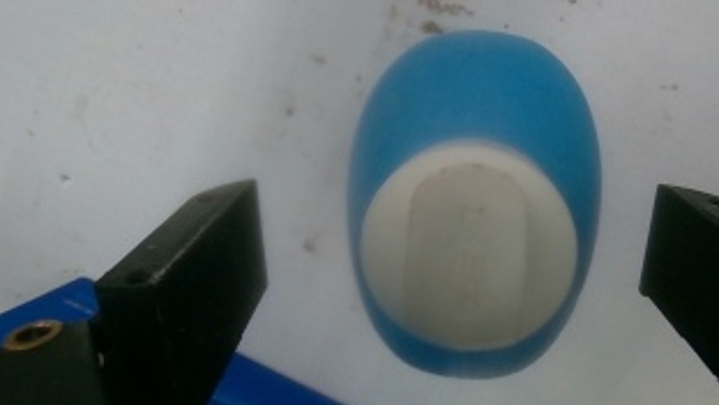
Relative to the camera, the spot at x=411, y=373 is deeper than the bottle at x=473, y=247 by 23 cm.
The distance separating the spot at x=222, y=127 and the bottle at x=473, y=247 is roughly 24 cm.
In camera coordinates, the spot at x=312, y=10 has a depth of 25 cm.
